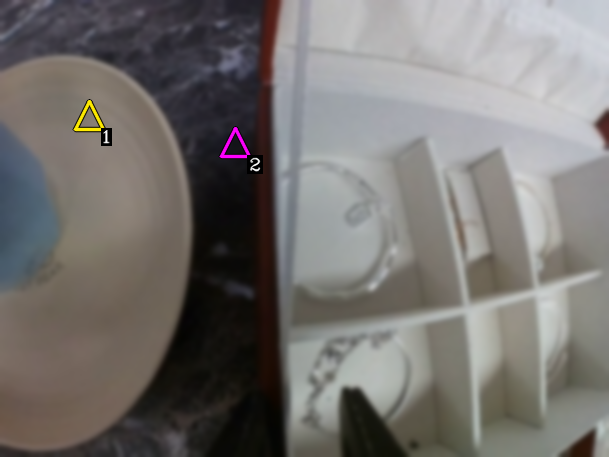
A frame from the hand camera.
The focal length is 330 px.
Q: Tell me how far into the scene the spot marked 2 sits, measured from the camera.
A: 164 mm
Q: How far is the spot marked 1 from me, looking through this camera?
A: 140 mm
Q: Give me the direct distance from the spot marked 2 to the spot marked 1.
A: 81 mm
